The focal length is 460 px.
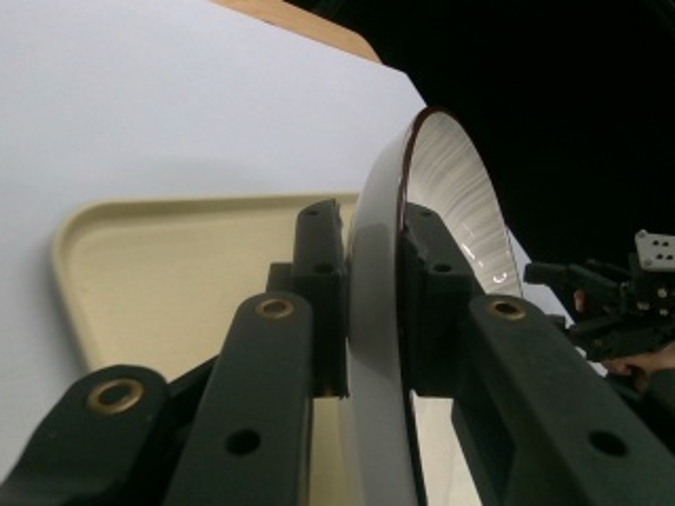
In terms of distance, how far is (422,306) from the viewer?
84 millimetres

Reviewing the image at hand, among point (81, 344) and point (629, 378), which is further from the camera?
point (629, 378)

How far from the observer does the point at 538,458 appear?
0.173 ft

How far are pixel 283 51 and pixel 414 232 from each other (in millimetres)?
430

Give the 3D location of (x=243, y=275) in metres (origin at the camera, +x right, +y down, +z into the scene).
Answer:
(-0.053, 0.013, 0.261)

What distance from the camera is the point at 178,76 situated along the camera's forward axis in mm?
324

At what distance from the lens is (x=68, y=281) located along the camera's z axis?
0.609ft

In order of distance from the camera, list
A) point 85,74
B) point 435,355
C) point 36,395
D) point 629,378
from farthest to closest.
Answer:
point 629,378 → point 85,74 → point 36,395 → point 435,355

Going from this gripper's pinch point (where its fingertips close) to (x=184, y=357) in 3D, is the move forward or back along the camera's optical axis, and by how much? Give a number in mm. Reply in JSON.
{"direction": "forward", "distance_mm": 102}

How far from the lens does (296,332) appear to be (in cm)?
7.1

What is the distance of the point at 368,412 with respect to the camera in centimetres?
8.9

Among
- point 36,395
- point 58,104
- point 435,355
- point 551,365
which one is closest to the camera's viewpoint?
point 551,365

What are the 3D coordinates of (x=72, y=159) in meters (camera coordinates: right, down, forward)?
(-0.133, -0.047, 0.228)

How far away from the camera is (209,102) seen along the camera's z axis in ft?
1.094

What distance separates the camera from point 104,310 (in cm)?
19.5

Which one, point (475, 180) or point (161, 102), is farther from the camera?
point (161, 102)

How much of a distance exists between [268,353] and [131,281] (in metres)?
0.169

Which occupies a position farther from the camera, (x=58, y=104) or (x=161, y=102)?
(x=161, y=102)

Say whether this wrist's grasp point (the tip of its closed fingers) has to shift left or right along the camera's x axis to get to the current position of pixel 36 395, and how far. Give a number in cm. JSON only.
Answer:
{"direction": "left", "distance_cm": 11.0}

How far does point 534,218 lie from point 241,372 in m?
1.248

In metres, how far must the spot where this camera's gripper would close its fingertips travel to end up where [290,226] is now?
0.208

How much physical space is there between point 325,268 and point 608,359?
1.253 ft

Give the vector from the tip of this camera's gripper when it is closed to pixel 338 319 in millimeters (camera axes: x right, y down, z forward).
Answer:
(-4, 17, -21)

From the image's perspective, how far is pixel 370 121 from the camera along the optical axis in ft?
1.713

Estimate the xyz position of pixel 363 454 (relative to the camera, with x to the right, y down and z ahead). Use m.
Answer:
(0.005, 0.039, 0.088)

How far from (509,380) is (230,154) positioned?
0.286 metres

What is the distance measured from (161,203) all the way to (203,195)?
43 mm
